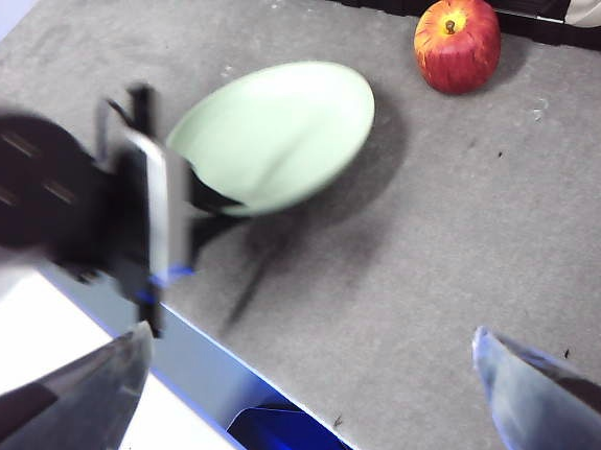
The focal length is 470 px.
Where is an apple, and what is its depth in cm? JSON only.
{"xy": [457, 44], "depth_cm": 36.7}
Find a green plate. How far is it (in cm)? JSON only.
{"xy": [278, 129], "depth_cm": 46.1}
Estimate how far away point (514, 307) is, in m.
0.330
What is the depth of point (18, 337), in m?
0.466
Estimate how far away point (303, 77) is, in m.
0.465
